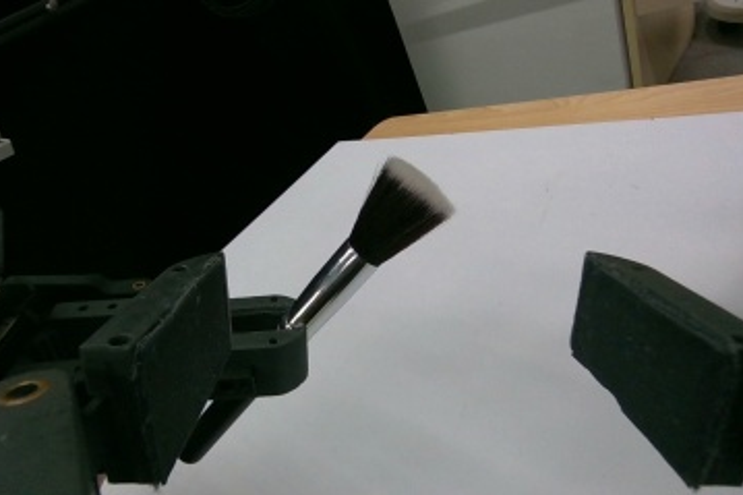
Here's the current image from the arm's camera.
Physically, the thin dark brush is about 3.1 cm in length.
The thin dark brush has a depth from the camera of 13.0 cm.
A grasp on the thin dark brush requires a jaw opening of about 2.0 cm.
